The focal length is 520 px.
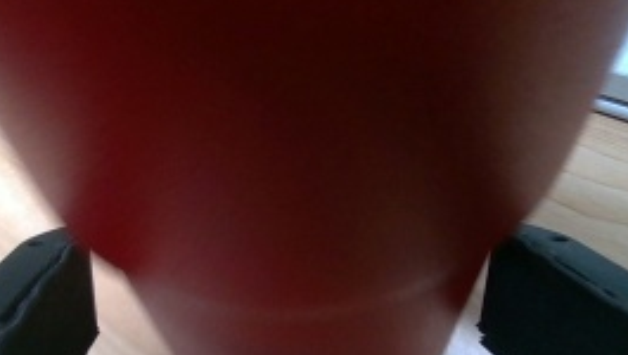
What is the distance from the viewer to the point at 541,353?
0.263 ft

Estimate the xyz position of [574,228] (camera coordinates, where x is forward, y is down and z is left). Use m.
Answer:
(0.157, 0.015, -0.073)

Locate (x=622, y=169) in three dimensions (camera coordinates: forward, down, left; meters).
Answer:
(0.172, -0.002, -0.094)

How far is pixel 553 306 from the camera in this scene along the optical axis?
78mm

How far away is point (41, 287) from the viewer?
0.066 metres

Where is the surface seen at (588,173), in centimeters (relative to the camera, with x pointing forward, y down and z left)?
(17.1, -0.1, -8.3)

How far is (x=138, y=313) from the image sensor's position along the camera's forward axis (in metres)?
0.138

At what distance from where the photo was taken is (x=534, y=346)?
0.268 feet

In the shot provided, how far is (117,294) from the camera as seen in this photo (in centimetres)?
14.2

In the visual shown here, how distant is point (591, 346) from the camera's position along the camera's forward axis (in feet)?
0.237

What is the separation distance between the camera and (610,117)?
190mm

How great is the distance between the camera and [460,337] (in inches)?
5.25
